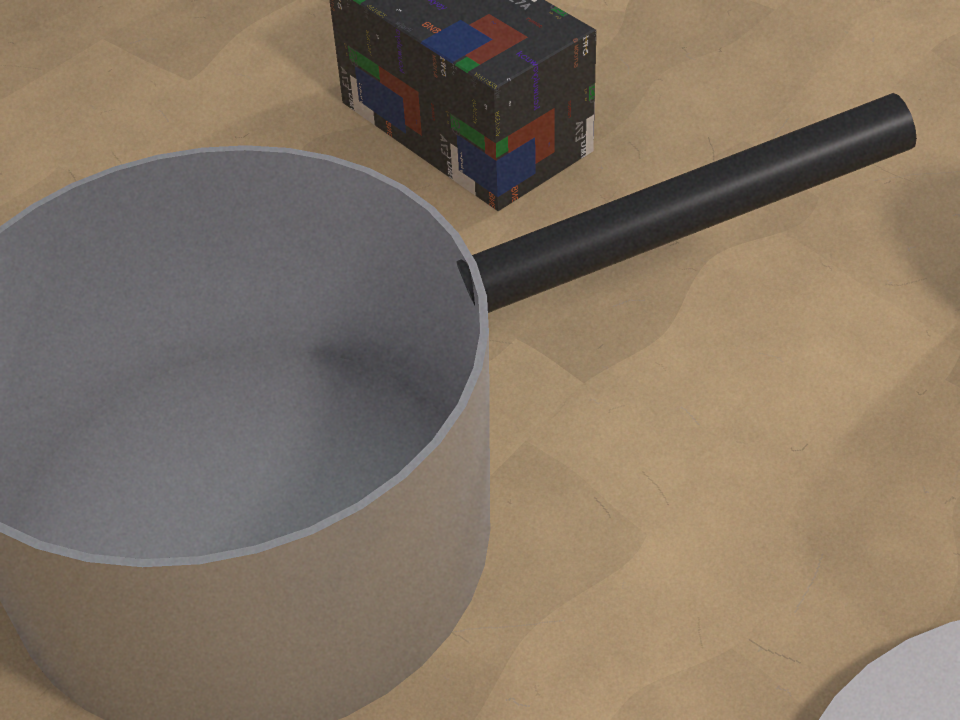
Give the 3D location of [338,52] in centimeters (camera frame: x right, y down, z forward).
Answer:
(-7.2, -15.7, 76.0)

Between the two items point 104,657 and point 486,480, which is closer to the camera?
point 104,657

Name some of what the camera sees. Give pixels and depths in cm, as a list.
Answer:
- box [473, 86]: 68.0 cm

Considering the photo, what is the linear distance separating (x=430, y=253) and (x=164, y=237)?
11.6 centimetres

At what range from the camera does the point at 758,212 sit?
0.717 meters

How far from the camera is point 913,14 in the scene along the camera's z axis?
823mm

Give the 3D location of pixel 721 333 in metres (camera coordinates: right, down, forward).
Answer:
(0.108, -0.012, 0.663)

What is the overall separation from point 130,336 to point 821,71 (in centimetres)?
39.5

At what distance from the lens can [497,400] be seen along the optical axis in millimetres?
640

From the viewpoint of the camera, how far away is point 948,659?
0.529 metres

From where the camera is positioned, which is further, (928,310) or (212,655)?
(928,310)

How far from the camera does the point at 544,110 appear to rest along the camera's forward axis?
70.4cm

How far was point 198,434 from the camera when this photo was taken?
0.628 meters

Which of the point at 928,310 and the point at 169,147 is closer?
the point at 928,310

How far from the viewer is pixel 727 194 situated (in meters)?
0.534

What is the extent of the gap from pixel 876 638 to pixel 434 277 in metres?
0.215

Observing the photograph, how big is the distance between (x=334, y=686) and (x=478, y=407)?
0.367ft

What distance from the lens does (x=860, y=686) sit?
520mm
